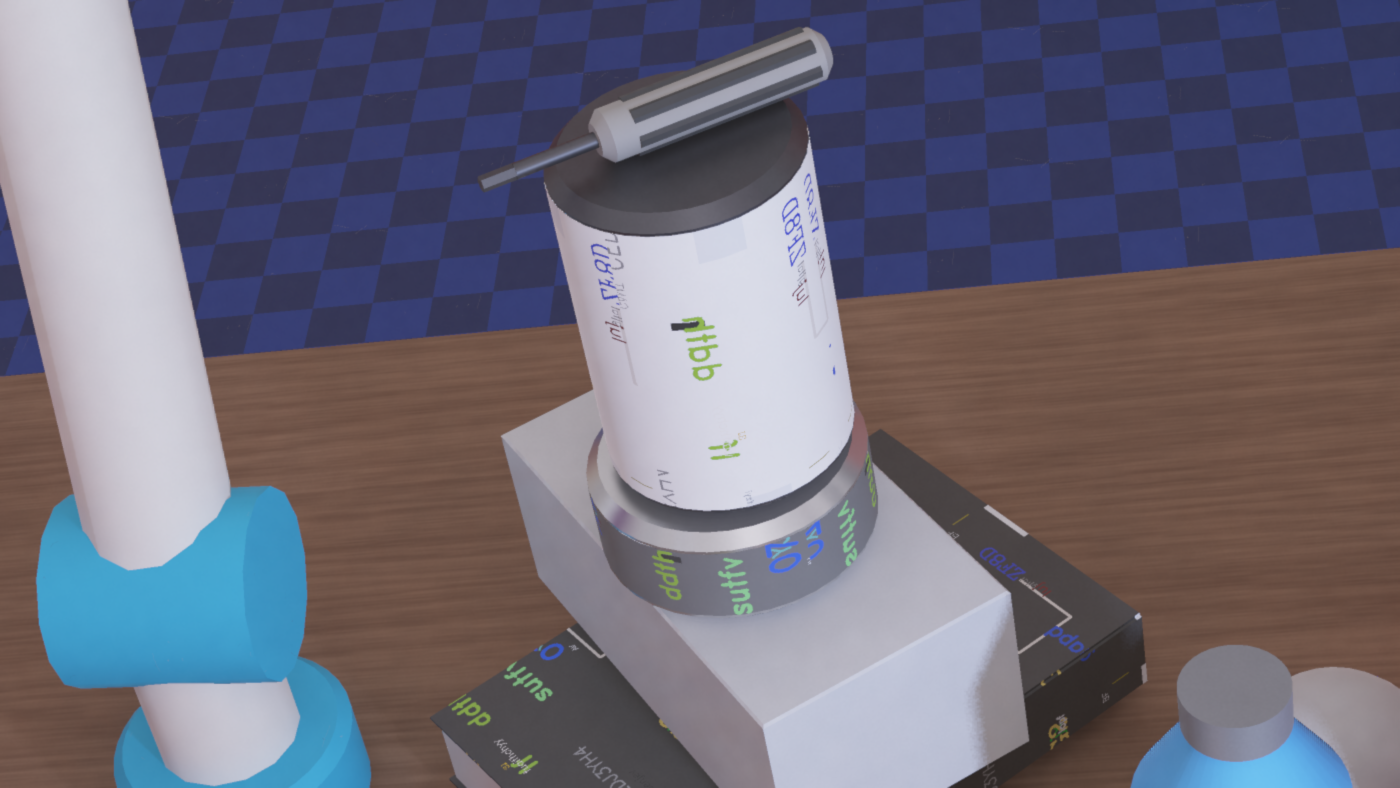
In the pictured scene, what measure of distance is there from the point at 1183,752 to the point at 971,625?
0.313ft

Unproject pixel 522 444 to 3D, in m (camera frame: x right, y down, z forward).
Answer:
(-0.057, 0.016, 0.950)

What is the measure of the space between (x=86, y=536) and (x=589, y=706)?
0.168 metres

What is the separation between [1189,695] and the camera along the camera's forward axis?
77.7 centimetres

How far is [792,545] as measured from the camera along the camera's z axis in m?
0.856

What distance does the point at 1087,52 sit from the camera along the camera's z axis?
8.108 feet

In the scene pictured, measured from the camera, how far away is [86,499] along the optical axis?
0.899 m

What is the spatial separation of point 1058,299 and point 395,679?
0.295 metres

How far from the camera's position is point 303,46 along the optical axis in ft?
8.764

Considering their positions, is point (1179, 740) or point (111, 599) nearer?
point (1179, 740)

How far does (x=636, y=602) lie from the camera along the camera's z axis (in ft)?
2.952

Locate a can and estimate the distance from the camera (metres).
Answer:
(707, 308), 0.804 metres

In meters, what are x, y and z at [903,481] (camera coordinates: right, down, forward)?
(0.069, 0.030, 1.005)

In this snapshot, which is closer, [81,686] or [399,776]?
[81,686]

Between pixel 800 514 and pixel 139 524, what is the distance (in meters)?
0.203

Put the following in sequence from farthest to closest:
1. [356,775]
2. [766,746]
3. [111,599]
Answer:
[356,775], [111,599], [766,746]

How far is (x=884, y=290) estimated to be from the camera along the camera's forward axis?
227.4 cm

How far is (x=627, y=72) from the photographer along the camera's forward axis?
2.557 metres
